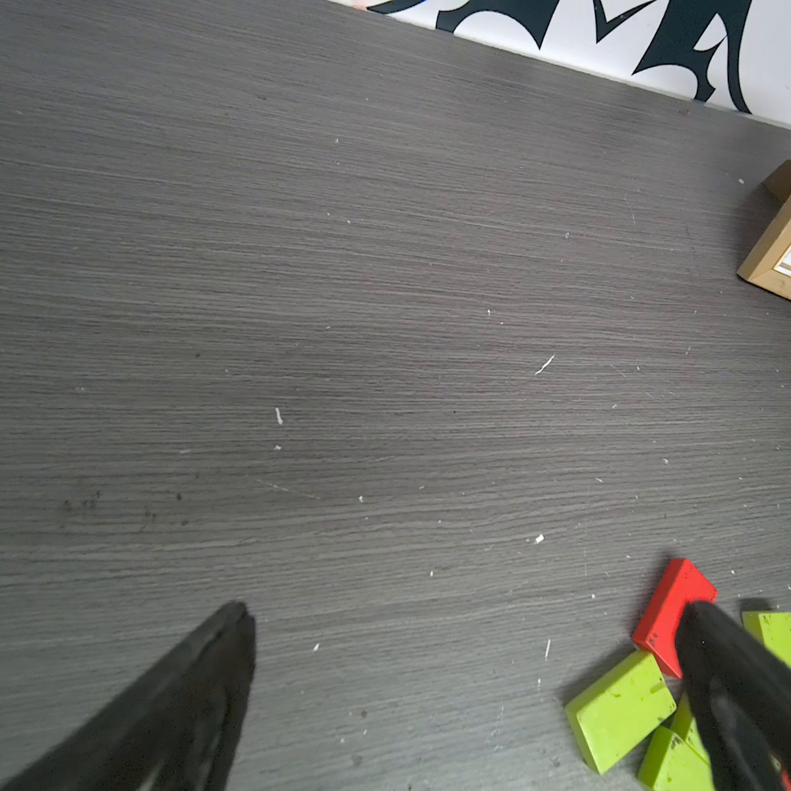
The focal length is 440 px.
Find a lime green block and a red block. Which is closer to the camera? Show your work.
Lime green block: pixel (625, 704), depth ≈ 24.7 cm
Red block: pixel (681, 586), depth ≈ 28.3 cm
Comparison: 24.7 < 28.3
Closer to the camera: lime green block
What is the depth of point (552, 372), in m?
0.332
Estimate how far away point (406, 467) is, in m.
0.275
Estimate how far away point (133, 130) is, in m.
0.310
